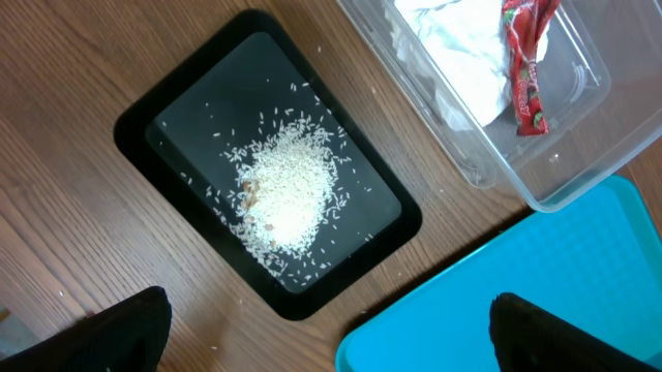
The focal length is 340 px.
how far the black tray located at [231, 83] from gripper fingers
The fingertips are 30.1 centimeters from the black tray located at [231, 83].
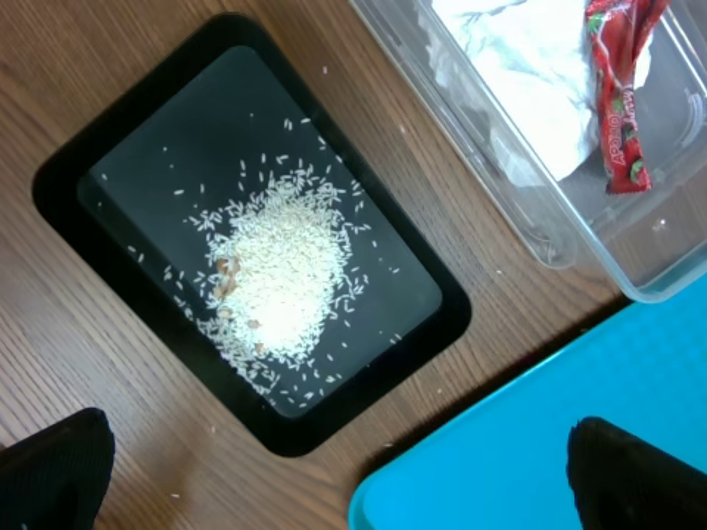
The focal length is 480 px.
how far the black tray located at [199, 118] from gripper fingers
The fingertips are 30.1 centimeters from the black tray located at [199, 118].
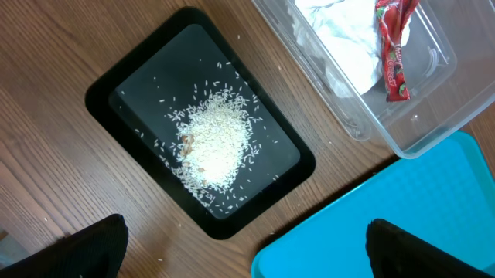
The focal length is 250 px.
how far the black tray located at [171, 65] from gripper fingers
The fingertips are 30.1 centimeters from the black tray located at [171, 65].
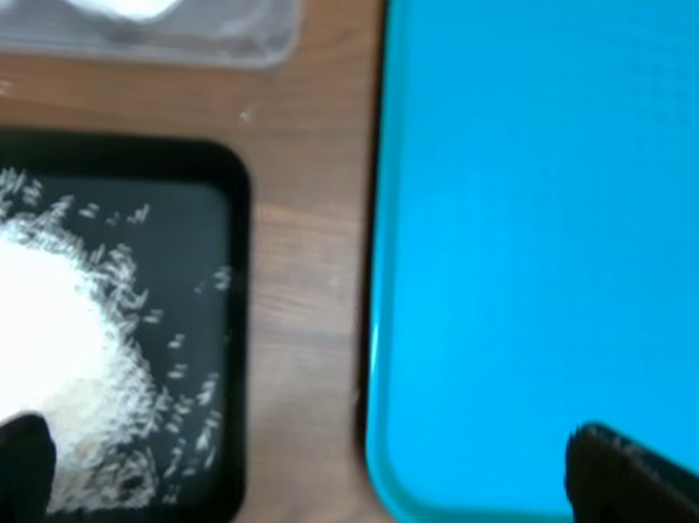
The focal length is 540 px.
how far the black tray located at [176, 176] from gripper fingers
The fingertips are 22.5 centimeters from the black tray located at [176, 176].
